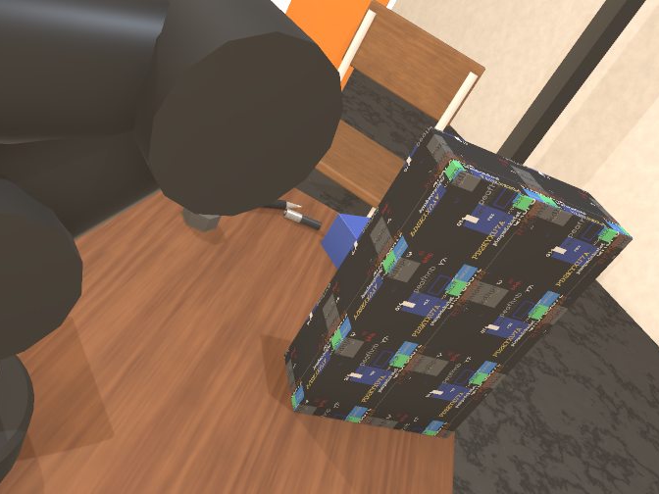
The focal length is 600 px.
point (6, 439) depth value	30.2 cm
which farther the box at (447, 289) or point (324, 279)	point (324, 279)
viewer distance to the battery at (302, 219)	68.8 cm
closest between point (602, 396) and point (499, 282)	point (499, 282)
